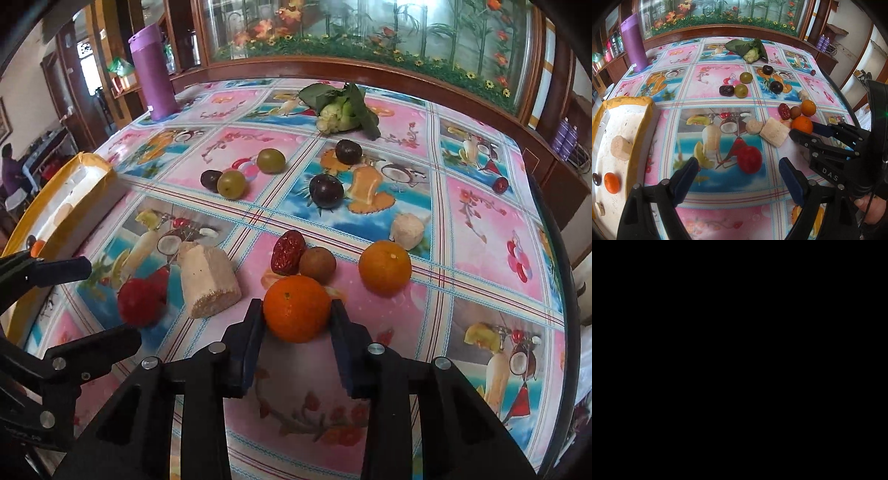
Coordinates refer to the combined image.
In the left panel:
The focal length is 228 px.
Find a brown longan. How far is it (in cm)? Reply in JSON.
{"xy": [317, 264], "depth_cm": 12.5}
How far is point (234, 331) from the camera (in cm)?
9.0
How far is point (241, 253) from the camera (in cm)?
15.3
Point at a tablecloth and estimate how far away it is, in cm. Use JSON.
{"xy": [481, 229], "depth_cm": 15.8}
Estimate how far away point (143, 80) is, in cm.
28.2
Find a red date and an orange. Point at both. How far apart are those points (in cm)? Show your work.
Red date: pixel (287, 252), depth ≈ 13.5 cm
Orange: pixel (296, 308), depth ≈ 10.1 cm
Difference across the image ≈ 2.5 cm
Depth difference = 13.5 - 10.1 = 3.4 cm
Total distance = sqrt(difference across the image^2 + depth difference^2) = sqrt(2.5^2 + 3.4^2) = 4.2 cm
